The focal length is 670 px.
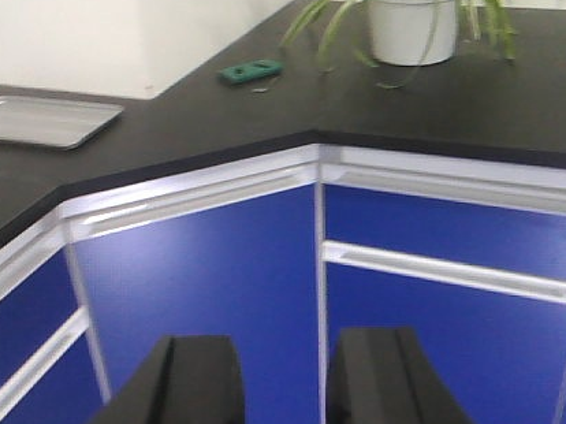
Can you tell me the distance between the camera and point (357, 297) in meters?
1.116

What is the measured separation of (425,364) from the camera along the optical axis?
10.6 centimetres

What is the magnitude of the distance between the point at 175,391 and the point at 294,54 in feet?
3.911

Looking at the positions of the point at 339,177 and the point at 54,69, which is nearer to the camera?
the point at 339,177

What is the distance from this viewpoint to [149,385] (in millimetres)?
98

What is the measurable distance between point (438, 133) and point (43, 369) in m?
0.615

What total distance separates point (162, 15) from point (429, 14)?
1.416 ft

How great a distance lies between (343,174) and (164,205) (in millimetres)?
270

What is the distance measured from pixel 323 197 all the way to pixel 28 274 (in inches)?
17.41

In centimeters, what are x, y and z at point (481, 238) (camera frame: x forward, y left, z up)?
(97.4, -28.9, -3.9)

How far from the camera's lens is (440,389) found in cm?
10.0

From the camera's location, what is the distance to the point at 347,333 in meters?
0.114

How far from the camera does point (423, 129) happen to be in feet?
3.026

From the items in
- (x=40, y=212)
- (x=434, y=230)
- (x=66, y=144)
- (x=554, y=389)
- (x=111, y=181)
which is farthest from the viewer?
(x=554, y=389)

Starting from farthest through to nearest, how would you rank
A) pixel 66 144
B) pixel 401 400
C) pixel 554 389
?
1. pixel 554 389
2. pixel 66 144
3. pixel 401 400

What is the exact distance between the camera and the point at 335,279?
1.114 m

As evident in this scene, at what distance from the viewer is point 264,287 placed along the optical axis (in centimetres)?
108.1

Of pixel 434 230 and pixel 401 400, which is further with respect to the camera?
pixel 434 230

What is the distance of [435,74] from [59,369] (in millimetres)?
740

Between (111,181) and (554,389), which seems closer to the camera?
(111,181)

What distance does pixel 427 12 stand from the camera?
1.090 meters

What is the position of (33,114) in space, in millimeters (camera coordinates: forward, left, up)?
(1034, 383, 151)

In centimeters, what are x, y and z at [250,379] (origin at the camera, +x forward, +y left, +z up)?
(116.6, 5.5, -29.1)
